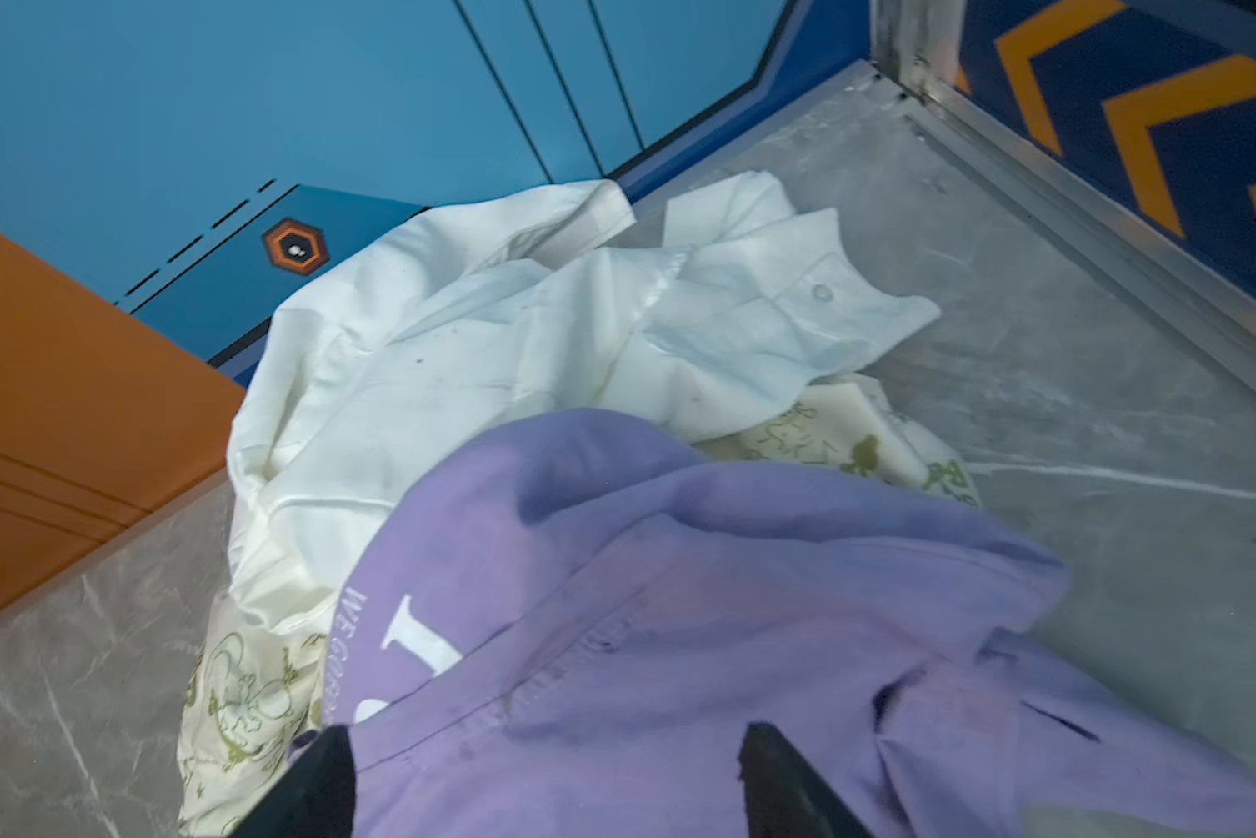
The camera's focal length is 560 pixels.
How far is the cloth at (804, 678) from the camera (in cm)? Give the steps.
Physical size ≈ 25.2 cm
Opposite edges: (326, 678), (1087, 678)
Size in the image = 1087 - 326 = 761 px
Depth = focal length * physical size / size in the image = 560 * 25.2 / 761 = 18.5 cm
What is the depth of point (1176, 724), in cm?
20.0
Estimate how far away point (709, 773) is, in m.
0.171
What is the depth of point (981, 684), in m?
0.165
